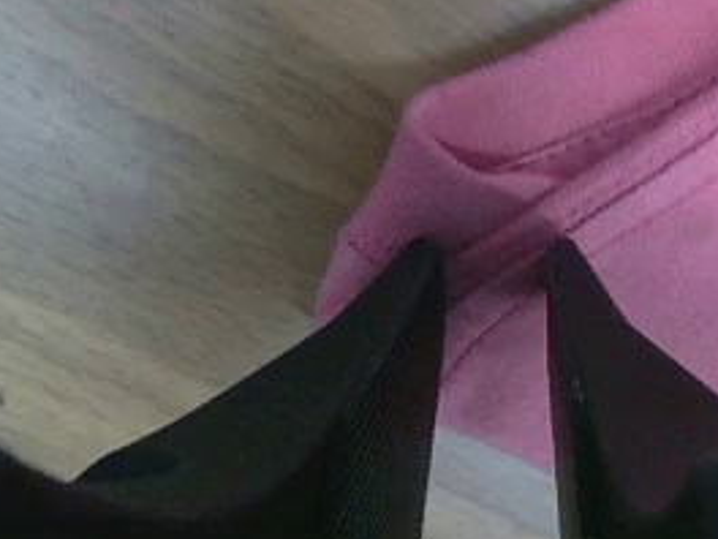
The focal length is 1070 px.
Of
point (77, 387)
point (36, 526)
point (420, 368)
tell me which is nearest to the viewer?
point (36, 526)

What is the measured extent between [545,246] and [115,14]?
6.6 centimetres

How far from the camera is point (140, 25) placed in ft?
0.467

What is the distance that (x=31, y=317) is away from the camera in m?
0.159

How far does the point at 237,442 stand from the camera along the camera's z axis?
0.084m

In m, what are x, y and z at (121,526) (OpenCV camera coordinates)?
(-0.009, 0.010, 0.047)

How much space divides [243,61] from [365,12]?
18 mm

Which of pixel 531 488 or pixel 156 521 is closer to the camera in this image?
pixel 156 521

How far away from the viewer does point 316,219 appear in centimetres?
15.4

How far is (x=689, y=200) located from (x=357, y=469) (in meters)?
0.083

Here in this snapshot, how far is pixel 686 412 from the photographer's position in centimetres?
8.5

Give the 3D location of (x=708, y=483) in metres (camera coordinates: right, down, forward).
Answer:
(0.012, 0.007, 0.035)

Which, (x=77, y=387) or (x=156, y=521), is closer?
(x=156, y=521)

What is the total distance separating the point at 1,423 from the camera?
0.544ft

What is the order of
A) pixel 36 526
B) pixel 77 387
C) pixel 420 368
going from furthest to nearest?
pixel 77 387 > pixel 420 368 > pixel 36 526

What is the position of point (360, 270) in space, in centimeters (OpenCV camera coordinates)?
(0.1, 0.0, 15.5)

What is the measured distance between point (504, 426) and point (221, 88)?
0.219 ft

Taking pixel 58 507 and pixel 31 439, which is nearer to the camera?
pixel 58 507

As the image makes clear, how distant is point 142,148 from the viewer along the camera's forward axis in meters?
0.149

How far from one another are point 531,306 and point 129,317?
0.058 metres

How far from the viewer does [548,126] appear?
148mm

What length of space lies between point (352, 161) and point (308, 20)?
0.021 meters

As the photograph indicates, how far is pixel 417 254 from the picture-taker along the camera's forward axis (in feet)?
0.459
